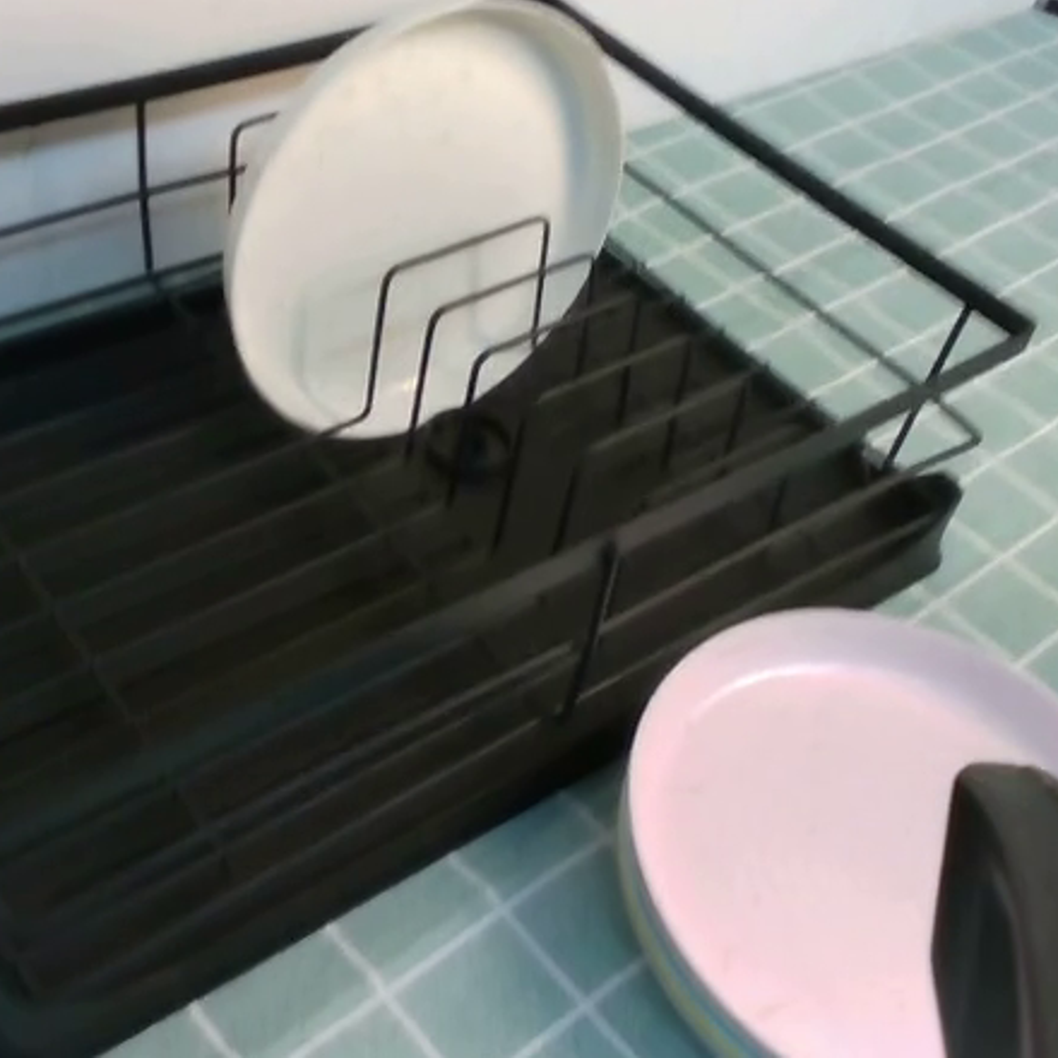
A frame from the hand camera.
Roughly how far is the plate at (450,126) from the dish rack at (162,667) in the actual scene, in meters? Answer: approx 0.222 m
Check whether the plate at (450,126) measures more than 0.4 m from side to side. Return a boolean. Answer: false
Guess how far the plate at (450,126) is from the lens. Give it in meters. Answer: Roughly 0.539 m from the viewpoint.
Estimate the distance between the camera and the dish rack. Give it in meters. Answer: Close to 0.520 m.
